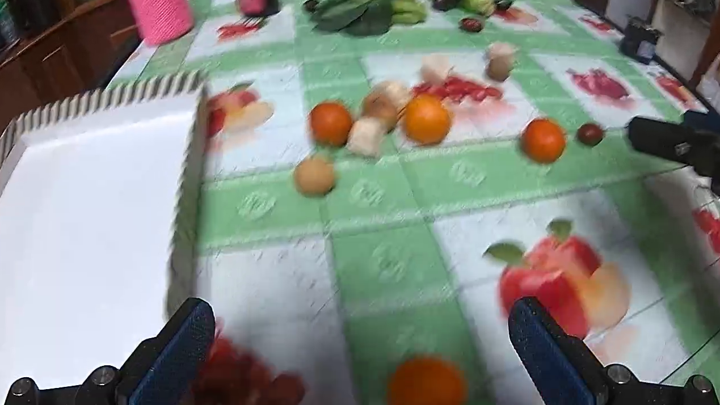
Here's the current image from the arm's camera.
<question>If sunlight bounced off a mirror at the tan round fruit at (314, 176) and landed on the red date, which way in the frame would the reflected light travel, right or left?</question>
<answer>Right.</answer>
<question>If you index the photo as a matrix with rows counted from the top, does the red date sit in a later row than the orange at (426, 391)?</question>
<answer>No.</answer>
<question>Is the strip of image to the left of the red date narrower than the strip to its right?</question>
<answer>No.</answer>
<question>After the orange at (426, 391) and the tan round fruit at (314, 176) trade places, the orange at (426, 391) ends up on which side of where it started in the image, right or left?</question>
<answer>Left.</answer>
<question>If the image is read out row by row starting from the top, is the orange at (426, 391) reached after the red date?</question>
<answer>Yes.</answer>
